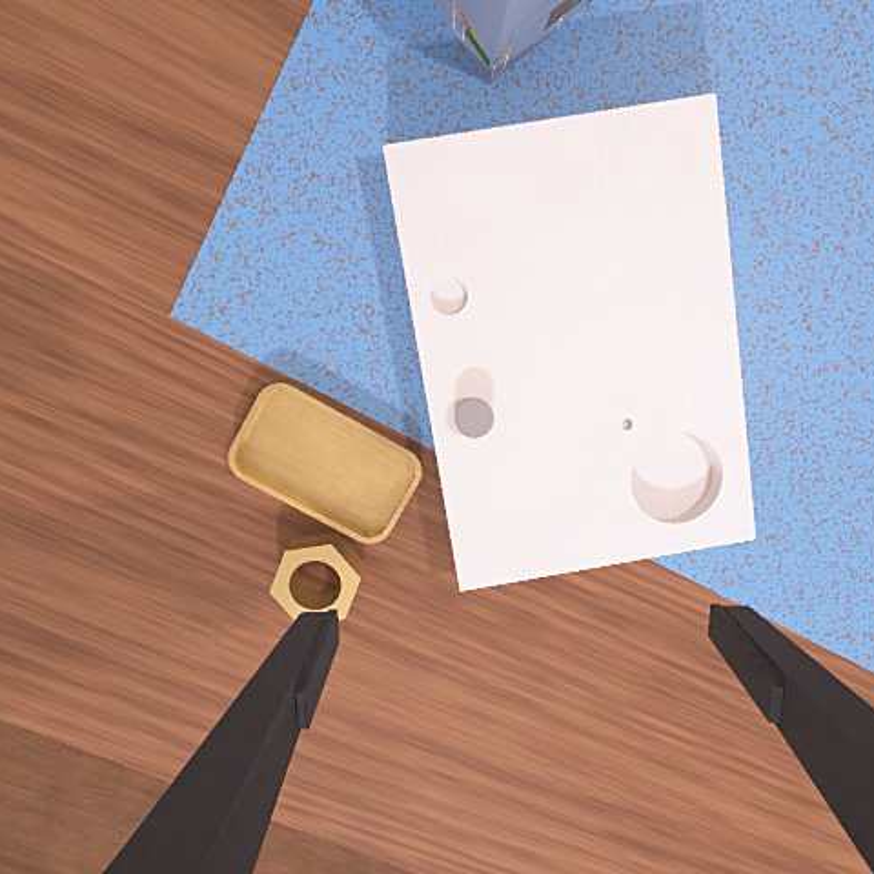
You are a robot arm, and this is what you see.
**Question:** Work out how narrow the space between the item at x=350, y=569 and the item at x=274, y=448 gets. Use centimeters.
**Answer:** 0.4

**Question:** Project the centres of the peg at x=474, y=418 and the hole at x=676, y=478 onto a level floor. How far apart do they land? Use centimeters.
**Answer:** 8.3

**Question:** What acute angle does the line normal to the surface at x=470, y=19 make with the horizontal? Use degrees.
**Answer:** 0

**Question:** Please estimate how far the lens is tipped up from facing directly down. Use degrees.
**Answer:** 9

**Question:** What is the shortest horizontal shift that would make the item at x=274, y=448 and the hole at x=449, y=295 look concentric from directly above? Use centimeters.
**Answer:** 8.2

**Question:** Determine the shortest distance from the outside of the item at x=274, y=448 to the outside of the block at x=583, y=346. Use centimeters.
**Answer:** 0.7

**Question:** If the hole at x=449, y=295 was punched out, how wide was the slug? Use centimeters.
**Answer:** 1.4

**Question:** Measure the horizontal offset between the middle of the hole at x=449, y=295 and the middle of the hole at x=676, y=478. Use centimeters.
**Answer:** 11.2

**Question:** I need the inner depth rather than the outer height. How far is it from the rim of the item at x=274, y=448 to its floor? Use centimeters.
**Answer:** 0.8

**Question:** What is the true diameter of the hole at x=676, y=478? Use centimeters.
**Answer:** 3.6

